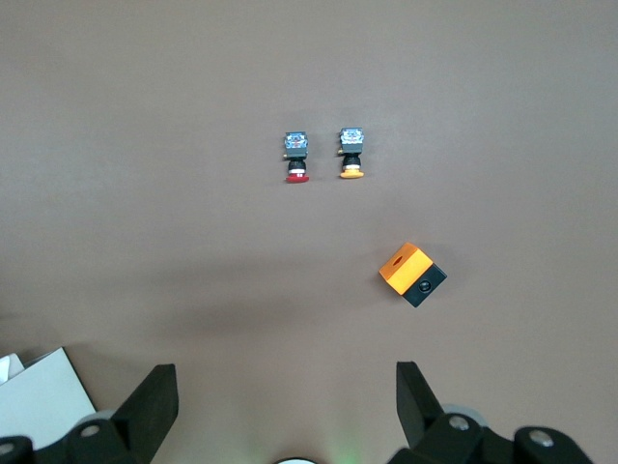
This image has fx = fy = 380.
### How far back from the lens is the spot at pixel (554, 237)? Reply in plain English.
64.0 cm, roughly.

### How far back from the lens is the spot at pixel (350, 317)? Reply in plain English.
66.3 cm, roughly.

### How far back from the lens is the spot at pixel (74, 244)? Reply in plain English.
64.8 cm, roughly.

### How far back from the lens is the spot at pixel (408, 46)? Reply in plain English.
60.0 cm, roughly.

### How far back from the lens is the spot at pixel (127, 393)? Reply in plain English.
68.4 cm, roughly.

